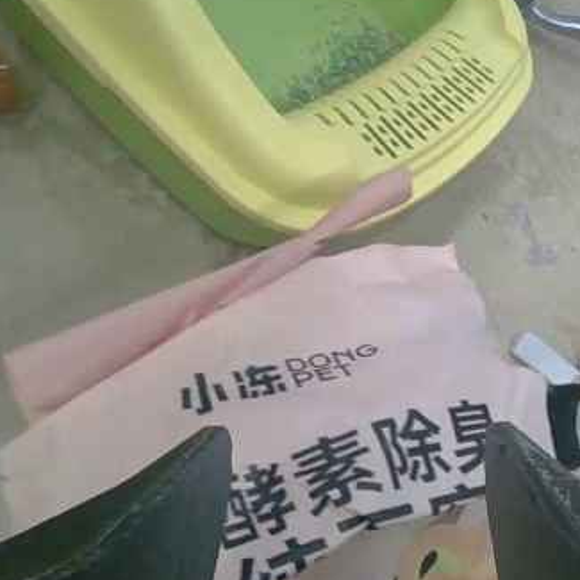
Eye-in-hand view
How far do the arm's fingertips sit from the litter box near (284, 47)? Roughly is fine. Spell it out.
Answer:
Forty centimetres.
